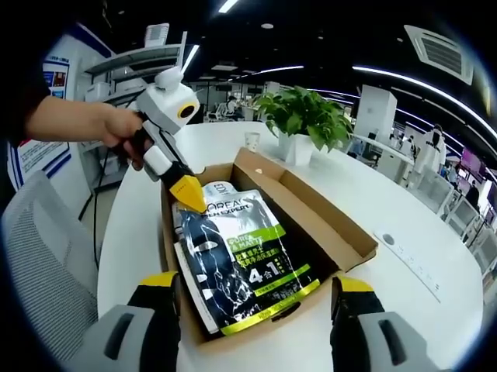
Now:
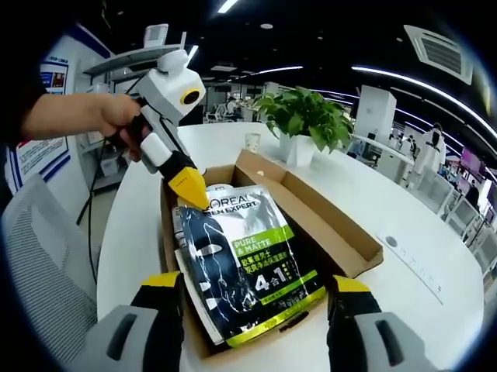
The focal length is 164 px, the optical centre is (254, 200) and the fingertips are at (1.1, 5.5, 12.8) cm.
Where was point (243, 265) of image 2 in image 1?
[237, 260]
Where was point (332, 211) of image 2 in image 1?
[330, 209]
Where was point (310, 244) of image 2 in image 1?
[305, 241]
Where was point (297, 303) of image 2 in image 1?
[291, 295]
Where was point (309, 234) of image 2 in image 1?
[305, 231]
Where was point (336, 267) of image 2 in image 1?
[331, 262]
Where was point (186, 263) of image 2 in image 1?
[185, 255]
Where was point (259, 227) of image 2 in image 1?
[252, 226]
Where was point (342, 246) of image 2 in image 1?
[338, 243]
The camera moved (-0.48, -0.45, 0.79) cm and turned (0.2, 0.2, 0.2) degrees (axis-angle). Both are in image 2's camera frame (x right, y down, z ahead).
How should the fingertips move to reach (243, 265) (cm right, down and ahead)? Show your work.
Match in image 1: (237, 260)
Lens distortion: small
With the camera's turn undone = (237, 260) rotated by (-0.2, -0.2, -0.2) degrees = (237, 261)
Shift in x = 237 - 243 = -6 px, too small to triangulate
Depth ≈ 15.1 cm
Right of the camera ≈ -1.1 cm
Down from the camera ≈ 6.4 cm
From the fingertips = (right, down, depth) - fingertips = (-1.1, 6.4, 15.1) - (1.1, 5.5, 12.8) = (-2.2, 0.9, 2.3) cm
Between the fingers? no
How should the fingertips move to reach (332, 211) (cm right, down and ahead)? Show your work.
Match in image 1: (330, 209)
Lens distortion: small
With the camera's turn undone = (330, 209) rotated by (-0.2, -0.2, -0.2) degrees = (329, 209)
Shift in x = 329 - 332 = -3 px, too small to triangulate
Depth ≈ 31.0 cm
Right of the camera ≈ 16.0 cm
Down from the camera ≈ 2.4 cm
From the fingertips = (right, down, depth) - fingertips = (16.0, 2.4, 31.0) - (1.1, 5.5, 12.8) = (14.9, -3.1, 18.2) cm
Between the fingers? no
